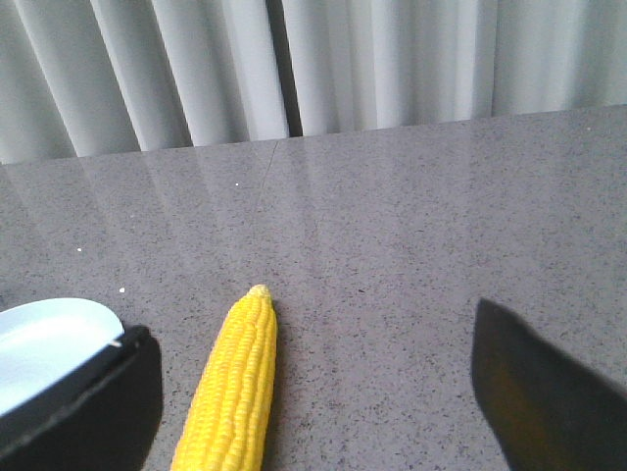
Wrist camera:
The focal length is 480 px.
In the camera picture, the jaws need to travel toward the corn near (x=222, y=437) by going down.
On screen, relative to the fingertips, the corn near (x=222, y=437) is lower.
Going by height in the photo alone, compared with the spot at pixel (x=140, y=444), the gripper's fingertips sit higher.
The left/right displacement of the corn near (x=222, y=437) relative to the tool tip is 0.053 m to the left.
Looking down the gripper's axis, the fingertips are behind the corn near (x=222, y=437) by 0.114 m.
